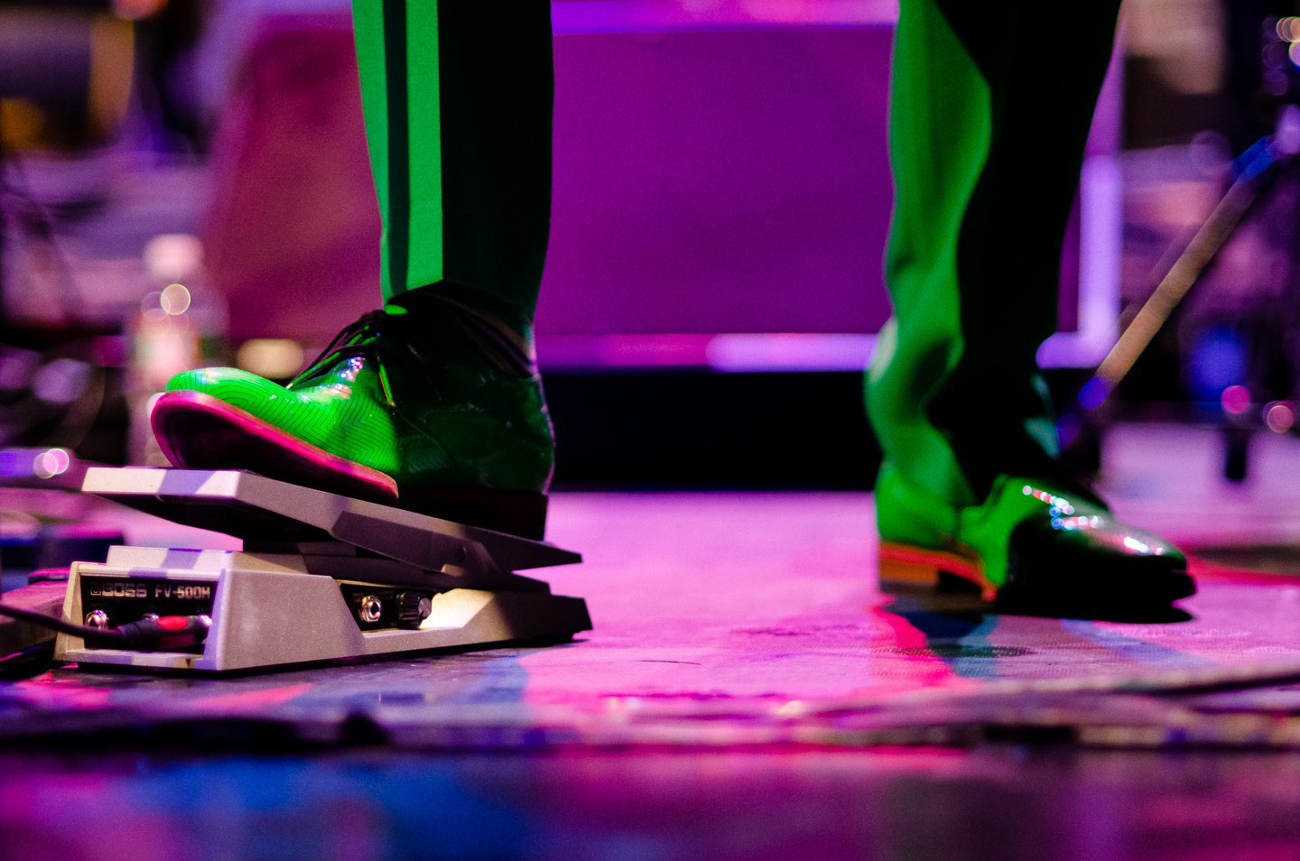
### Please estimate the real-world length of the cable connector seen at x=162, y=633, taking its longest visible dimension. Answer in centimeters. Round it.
Roughly 5 centimeters

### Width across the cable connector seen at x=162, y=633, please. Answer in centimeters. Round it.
Roughly 2 centimeters

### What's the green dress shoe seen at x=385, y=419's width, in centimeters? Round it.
Roughly 11 centimeters

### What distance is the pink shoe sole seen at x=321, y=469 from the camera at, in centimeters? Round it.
Roughly 91 centimeters

